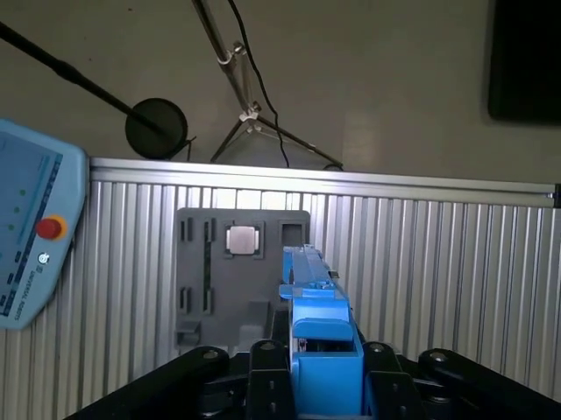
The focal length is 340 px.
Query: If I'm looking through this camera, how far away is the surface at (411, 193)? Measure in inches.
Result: 21.4 in.
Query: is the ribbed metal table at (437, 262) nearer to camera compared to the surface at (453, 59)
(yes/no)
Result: Yes
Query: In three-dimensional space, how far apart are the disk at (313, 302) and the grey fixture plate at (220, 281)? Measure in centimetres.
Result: 44.4 cm or so.
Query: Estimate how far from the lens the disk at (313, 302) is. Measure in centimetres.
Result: That's 11.1 cm.
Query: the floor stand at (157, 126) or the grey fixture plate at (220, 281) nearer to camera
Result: Should be the grey fixture plate.
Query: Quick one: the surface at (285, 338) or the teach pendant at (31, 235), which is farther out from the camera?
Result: The teach pendant at (31, 235) is the more distant one.
